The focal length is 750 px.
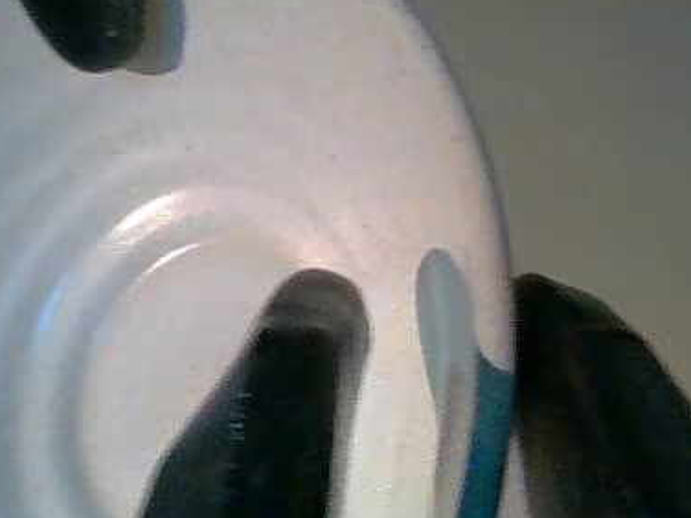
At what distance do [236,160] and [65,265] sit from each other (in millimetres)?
51

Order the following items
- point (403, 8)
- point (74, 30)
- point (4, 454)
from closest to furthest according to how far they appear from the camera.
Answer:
1. point (403, 8)
2. point (74, 30)
3. point (4, 454)

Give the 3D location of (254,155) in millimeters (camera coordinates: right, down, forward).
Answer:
(-18, -20, 146)

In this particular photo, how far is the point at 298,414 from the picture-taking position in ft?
0.227

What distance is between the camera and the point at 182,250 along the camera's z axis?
0.160 m

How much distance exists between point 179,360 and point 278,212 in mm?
39

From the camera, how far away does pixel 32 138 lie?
163 millimetres

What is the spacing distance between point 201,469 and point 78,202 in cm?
11.5

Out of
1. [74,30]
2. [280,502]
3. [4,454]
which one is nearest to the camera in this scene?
[280,502]

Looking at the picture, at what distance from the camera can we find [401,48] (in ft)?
0.321

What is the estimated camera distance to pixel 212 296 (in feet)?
0.509

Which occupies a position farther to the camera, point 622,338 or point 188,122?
point 188,122

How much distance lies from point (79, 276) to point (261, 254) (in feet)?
0.157

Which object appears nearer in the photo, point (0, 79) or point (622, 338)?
point (622, 338)

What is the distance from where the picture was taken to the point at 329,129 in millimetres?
129

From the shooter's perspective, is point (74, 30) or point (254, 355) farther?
point (74, 30)

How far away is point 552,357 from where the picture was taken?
7.8 cm

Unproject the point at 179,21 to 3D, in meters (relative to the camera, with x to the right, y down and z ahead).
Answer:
(-0.031, -0.045, 0.139)

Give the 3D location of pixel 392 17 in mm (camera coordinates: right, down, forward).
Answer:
(6, -32, 98)

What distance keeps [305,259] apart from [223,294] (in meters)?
0.022

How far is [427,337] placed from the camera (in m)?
0.107

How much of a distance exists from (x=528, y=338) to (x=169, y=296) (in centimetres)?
9.7

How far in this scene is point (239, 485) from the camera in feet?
0.211
